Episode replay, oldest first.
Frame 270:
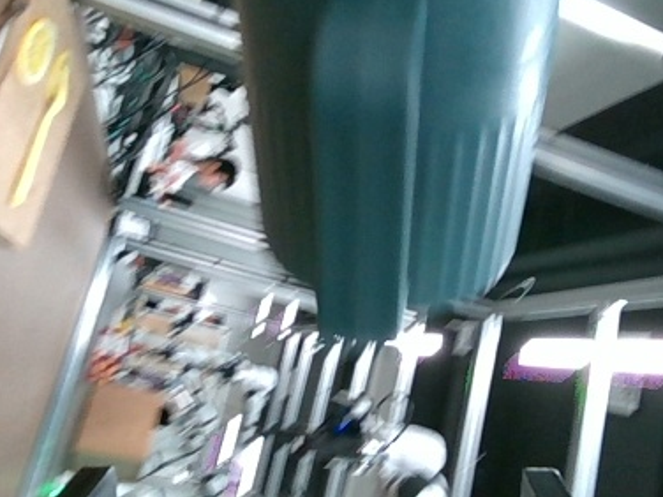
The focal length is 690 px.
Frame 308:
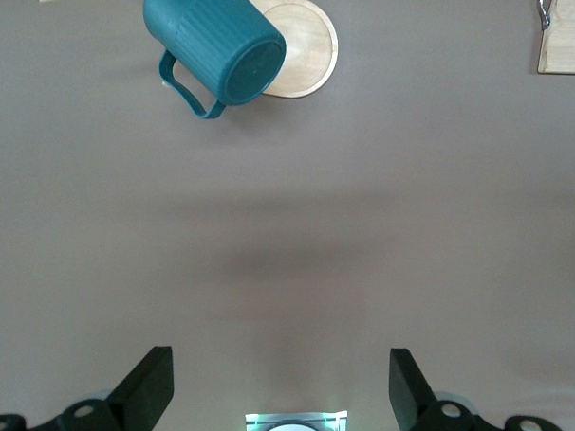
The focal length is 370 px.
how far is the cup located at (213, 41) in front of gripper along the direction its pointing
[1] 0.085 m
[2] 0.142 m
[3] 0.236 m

[2] 0.142 m

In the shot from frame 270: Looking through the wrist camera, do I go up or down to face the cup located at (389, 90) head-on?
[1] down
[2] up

[2] up

